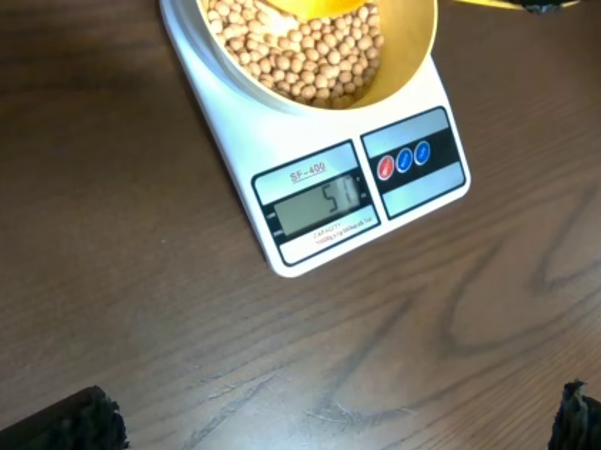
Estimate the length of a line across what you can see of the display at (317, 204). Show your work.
Actual size ≈ 5.0 cm
Edge pixels: (280, 220), (355, 189)
Size in pixels = √((355 − 280)² + (220 − 189)²) = 81 px
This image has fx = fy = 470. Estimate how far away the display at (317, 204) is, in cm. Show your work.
Distance = focal length × actual size / size in pixels = 470 × 5.0 / 81 = 29.0 cm
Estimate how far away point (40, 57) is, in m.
0.238
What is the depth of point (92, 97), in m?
0.246
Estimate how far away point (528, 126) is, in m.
0.361
